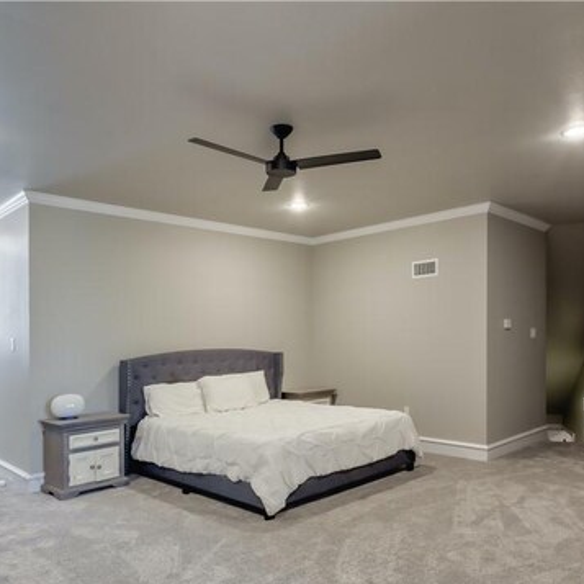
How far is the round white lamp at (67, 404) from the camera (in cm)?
467.2
